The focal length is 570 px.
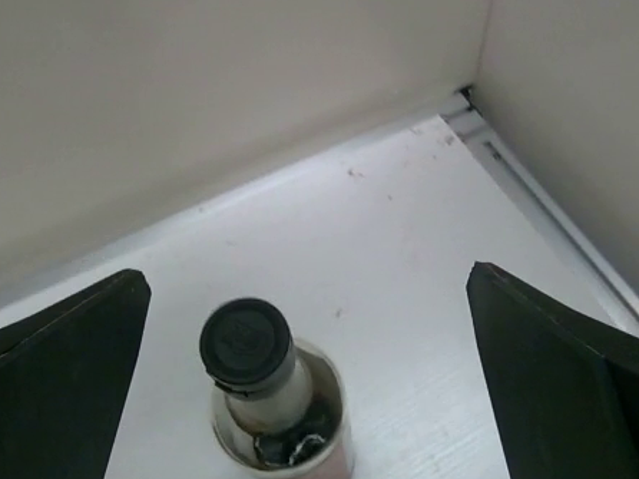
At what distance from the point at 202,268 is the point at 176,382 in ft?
0.323

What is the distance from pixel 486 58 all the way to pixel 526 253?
212mm

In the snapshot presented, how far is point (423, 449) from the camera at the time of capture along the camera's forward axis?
40.6cm

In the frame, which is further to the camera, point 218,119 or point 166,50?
point 218,119

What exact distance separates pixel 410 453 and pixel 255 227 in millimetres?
228

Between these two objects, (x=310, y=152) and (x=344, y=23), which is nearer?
(x=344, y=23)

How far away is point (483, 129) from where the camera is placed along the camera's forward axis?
0.565 metres

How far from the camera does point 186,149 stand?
0.493m

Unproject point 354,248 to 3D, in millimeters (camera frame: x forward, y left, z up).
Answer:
(491, -30, -8)

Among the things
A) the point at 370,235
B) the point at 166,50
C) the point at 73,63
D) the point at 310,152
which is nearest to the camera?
the point at 73,63

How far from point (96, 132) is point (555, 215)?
0.399m

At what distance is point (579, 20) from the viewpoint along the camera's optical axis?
0.425m

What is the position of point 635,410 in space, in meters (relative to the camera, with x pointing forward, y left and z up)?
(0.071, -0.040, -0.022)

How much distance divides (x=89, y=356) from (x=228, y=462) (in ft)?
1.071

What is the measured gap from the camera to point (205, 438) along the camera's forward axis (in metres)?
0.420

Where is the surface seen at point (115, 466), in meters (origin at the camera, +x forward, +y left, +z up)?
(0.414, 0.147, -0.163)

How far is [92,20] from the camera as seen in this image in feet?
1.165

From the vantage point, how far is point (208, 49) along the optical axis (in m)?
0.415

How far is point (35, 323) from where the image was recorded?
0.105m

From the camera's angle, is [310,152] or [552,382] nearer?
[552,382]

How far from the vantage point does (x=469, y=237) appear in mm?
489

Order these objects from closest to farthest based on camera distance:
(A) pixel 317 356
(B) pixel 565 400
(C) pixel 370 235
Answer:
(B) pixel 565 400 → (A) pixel 317 356 → (C) pixel 370 235

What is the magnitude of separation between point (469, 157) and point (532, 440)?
0.452m
